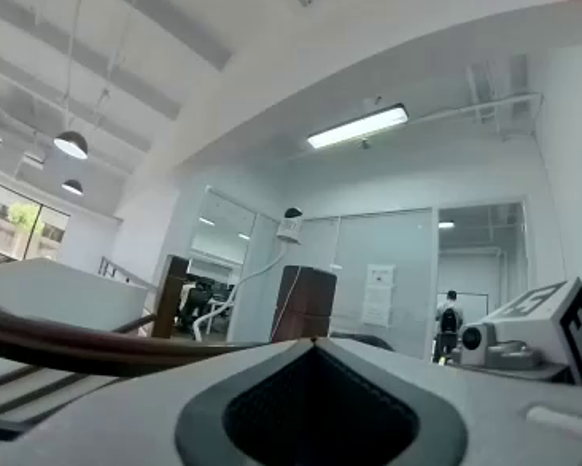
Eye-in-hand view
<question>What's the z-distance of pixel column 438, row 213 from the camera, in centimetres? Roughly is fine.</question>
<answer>The depth is 230 centimetres.</answer>
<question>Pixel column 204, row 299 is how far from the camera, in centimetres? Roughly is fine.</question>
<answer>I'd say 471 centimetres.</answer>
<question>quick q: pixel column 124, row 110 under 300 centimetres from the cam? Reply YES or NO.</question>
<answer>NO</answer>
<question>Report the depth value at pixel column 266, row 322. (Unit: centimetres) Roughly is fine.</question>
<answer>Roughly 354 centimetres.</answer>
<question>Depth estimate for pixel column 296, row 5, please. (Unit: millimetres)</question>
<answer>Its depth is about 1623 millimetres.</answer>
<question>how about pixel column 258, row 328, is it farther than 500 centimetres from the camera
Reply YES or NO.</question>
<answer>NO</answer>
